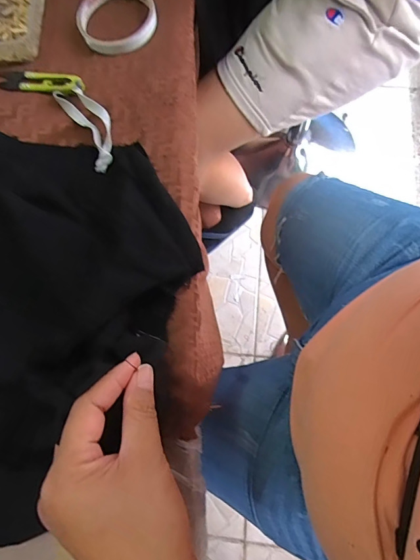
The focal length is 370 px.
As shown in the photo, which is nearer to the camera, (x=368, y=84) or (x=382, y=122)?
(x=368, y=84)

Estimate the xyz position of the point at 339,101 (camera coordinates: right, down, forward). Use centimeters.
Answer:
(20.3, -28.1, 58.5)

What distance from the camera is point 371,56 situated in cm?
53.1

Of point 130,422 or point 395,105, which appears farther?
point 395,105

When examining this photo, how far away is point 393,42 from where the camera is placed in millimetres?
523

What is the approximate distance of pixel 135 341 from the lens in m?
0.300

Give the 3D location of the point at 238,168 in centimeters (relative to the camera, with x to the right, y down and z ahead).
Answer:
(6.2, -24.0, 79.7)

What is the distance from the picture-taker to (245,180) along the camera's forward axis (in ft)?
2.875

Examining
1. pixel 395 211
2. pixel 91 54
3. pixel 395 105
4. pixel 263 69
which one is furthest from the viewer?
pixel 395 105

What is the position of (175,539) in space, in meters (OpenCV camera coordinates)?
(-0.017, 0.122, 0.172)

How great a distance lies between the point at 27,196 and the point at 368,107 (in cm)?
116.5

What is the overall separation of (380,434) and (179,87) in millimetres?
358

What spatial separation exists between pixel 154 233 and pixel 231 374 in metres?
0.249

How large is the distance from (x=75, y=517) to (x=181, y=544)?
5.1 centimetres

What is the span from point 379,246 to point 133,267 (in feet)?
0.958

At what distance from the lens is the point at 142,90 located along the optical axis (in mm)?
378

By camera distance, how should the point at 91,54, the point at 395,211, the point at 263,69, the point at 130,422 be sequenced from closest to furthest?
the point at 130,422
the point at 91,54
the point at 395,211
the point at 263,69

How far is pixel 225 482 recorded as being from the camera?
0.437 metres

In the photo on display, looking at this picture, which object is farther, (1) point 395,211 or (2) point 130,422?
(1) point 395,211

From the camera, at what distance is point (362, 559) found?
232 millimetres

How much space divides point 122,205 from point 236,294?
0.717 meters

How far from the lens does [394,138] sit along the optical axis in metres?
1.207

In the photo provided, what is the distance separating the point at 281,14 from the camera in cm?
53.8
